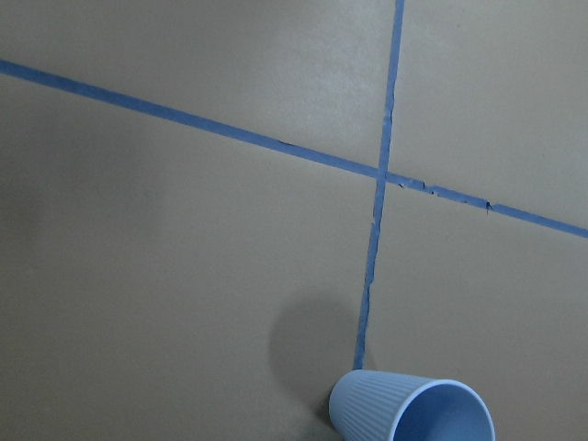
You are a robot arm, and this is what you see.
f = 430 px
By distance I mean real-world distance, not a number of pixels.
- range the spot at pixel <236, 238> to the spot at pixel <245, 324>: 68 mm
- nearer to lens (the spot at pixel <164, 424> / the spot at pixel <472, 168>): the spot at pixel <164, 424>
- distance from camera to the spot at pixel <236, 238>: 340 mm
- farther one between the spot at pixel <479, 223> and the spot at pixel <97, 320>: the spot at pixel <479, 223>
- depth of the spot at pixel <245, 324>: 334 mm
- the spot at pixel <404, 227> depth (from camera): 398 mm
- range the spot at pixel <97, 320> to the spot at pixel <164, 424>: 89 mm
